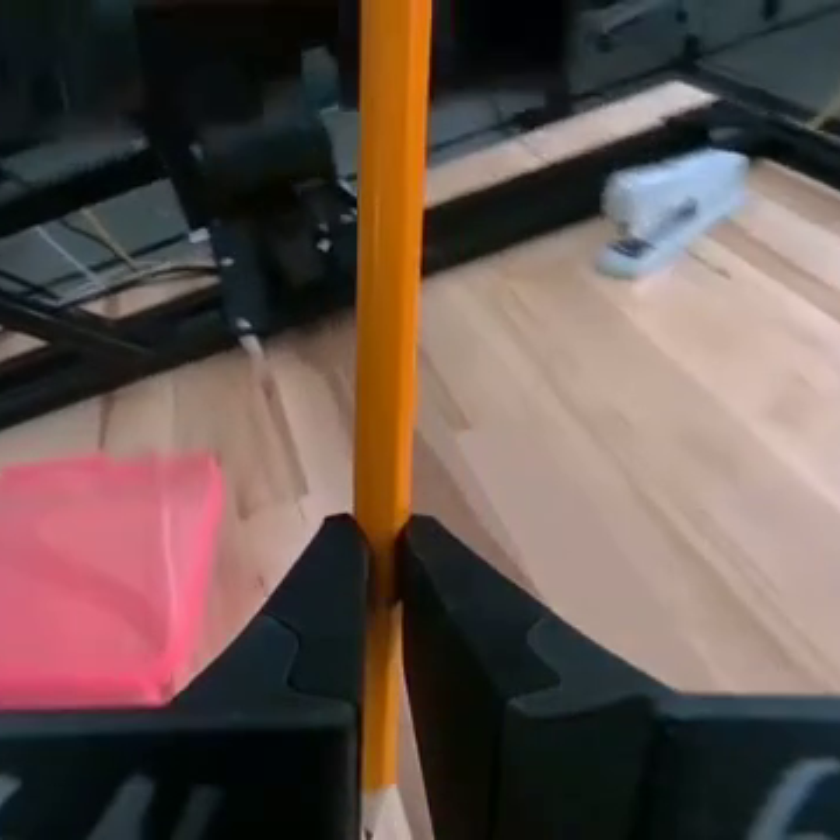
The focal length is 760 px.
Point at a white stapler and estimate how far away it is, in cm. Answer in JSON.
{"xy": [666, 199], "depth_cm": 50.2}
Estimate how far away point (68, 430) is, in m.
0.550
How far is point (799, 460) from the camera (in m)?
0.359
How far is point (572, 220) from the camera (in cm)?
57.7
